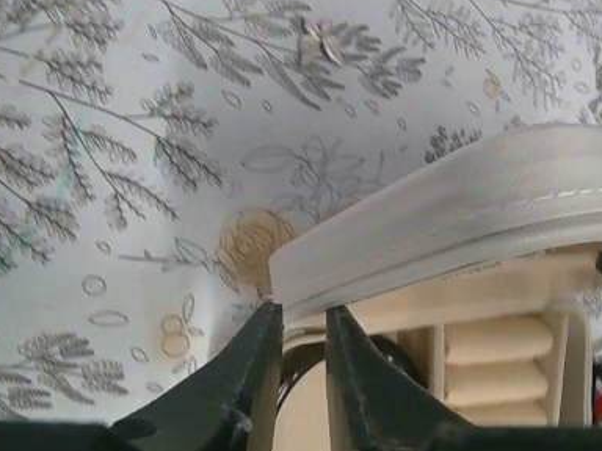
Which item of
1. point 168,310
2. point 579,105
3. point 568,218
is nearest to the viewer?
point 568,218

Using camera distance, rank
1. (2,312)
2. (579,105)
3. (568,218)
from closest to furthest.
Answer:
(568,218) < (2,312) < (579,105)

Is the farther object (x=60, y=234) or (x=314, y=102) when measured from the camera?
(x=314, y=102)

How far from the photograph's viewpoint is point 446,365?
22.3 centimetres

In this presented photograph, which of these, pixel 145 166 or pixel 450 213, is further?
pixel 145 166

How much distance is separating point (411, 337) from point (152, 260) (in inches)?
3.97

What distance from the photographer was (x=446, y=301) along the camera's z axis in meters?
0.208

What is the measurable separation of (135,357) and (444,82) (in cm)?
16.2

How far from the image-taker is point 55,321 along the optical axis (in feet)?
0.580

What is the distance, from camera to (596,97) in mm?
303

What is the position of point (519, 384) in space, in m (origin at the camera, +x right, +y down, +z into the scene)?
(0.085, 0.062, 0.232)

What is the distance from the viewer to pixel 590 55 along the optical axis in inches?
11.78

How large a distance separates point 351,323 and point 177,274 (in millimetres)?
82

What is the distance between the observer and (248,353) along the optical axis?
0.361ft

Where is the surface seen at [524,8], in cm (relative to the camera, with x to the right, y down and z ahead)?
(10.1, -9.8, 27.5)

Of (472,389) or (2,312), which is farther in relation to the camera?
(472,389)

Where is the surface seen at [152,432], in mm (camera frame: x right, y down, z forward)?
(-18, 25, 72)

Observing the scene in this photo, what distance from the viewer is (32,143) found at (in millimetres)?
174

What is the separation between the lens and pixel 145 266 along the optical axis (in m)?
0.190

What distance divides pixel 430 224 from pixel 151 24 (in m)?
0.114

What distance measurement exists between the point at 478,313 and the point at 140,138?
13.0 centimetres

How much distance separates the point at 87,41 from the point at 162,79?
0.95 inches

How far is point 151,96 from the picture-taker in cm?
19.1
